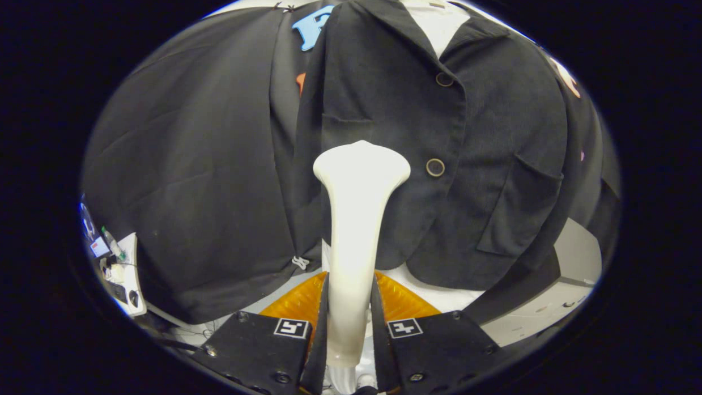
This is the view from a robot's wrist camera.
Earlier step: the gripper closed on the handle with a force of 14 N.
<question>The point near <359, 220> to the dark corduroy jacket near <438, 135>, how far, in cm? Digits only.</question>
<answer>14.0</answer>
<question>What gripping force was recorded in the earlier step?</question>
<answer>14 N</answer>
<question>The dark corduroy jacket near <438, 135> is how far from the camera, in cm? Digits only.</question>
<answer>17.5</answer>
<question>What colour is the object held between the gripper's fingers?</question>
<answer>The held object is white.</answer>
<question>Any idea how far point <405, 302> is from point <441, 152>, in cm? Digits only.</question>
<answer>17.2</answer>
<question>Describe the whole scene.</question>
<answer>A gripper is holding a smooth, pale object with a wide, flared end in front of a dark buttoned jacket. Dark cloth hangs to the left, with a blue letter-shaped piece near the top. The wide-angle view is rounded, with black around its edges.</answer>
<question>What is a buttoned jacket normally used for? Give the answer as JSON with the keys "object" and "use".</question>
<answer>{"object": "jacket", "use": "worn over other clothes for warmth or a smart look"}</answer>
